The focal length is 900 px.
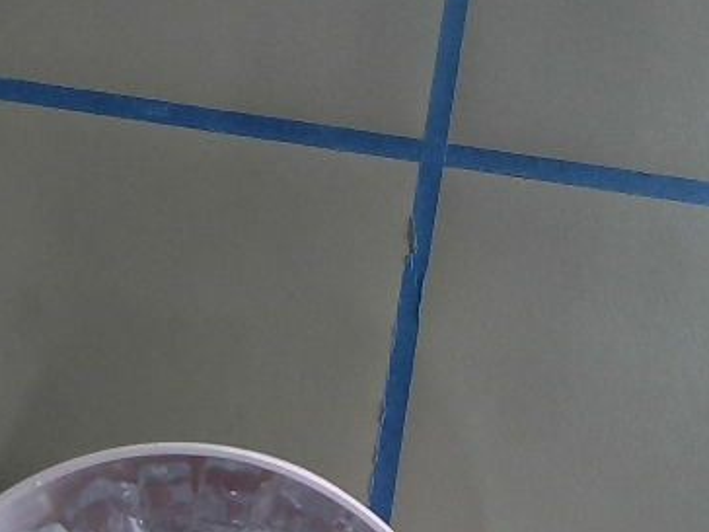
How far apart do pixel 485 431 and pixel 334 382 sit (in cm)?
6.7

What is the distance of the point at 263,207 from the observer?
1.275 ft

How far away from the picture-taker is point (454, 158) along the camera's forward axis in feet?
1.272

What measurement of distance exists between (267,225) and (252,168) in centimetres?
2.6

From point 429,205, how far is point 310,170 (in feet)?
0.176

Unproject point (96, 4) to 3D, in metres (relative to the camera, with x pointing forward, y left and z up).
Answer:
(0.390, 0.115, 0.116)

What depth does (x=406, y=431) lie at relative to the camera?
387 mm

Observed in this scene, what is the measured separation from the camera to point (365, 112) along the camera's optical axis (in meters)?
0.388

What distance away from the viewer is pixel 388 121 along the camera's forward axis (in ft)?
1.273

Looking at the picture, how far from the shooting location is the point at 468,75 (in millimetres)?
388

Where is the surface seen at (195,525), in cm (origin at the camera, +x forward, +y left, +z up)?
(33.4, 5.8, -9.4)

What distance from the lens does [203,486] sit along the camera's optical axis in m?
0.334

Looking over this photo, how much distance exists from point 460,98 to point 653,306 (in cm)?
12.0

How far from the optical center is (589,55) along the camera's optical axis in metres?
0.387

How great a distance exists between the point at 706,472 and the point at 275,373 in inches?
7.22

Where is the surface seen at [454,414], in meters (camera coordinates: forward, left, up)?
(0.387, -0.042, -0.062)

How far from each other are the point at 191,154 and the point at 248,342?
0.085m

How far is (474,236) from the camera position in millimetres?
388
